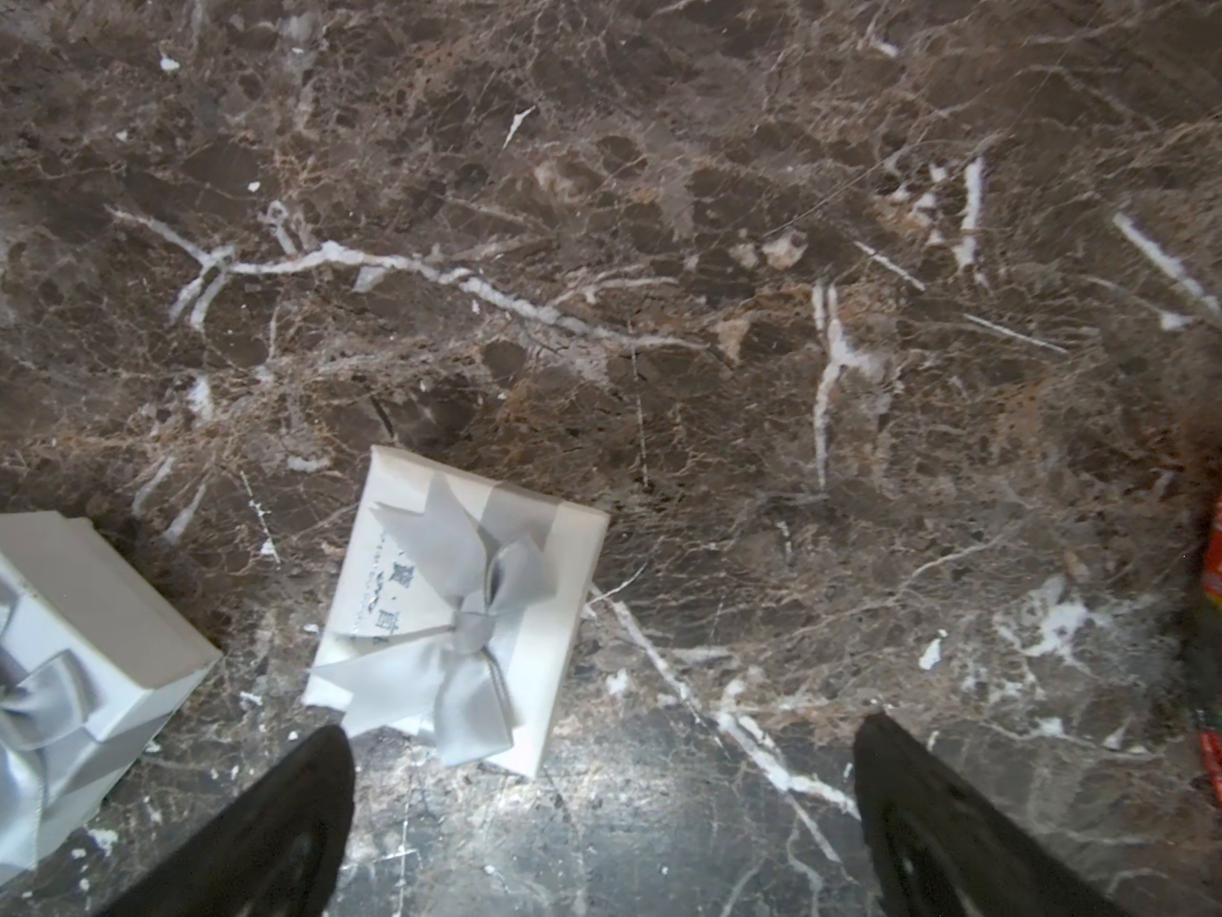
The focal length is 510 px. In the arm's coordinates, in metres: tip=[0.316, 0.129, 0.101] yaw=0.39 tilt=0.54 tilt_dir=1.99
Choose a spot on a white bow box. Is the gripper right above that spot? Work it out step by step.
White bow box: at (87, 606)
Going straight down, the gripper lands at: (609, 626)
Error right in the image: about -0.163 m
Error up in the image: about 0.011 m
Image right, in the arm's axes = (cos(yaw), sin(yaw)) = (cos(0.39), sin(0.39)) = (0.925, 0.380)
Image up, in the arm's axes = (-sin(yaw), cos(yaw)) = (-0.380, 0.925)
Move = error right * image right + error up * image up = -0.163 * (0.925, 0.380) + 0.011 * (-0.380, 0.925) = (-0.155, -0.052) m
Goal = tip + move = (0.316, 0.129) + (-0.155, -0.052) = (0.161, 0.077) m
Length of the move = sqrt((-0.155)^2 + (-0.052)^2) = 0.163 m
Lined up (within 0.02 m)? 0.163 >= 0.02, so no
